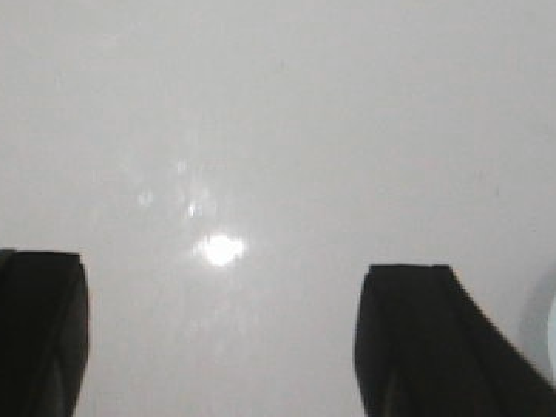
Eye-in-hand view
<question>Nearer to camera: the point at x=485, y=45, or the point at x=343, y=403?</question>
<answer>the point at x=343, y=403</answer>
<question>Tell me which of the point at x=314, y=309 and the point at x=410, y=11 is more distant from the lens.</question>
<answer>the point at x=410, y=11</answer>
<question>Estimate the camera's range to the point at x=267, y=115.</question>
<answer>0.681 m</answer>
